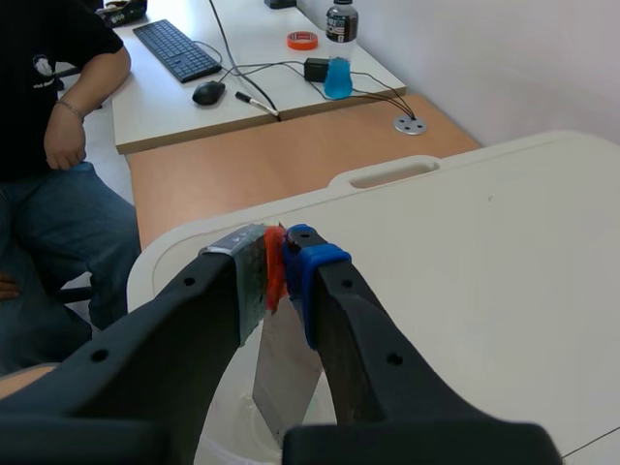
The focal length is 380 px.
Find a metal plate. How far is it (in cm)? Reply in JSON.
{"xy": [410, 126], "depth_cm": 83.9}
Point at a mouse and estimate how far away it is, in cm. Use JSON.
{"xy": [207, 94], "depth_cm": 87.5}
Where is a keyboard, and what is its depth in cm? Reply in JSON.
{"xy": [188, 62], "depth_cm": 99.5}
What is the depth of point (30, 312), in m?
0.790
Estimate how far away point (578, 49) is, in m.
0.562
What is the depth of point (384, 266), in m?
0.316
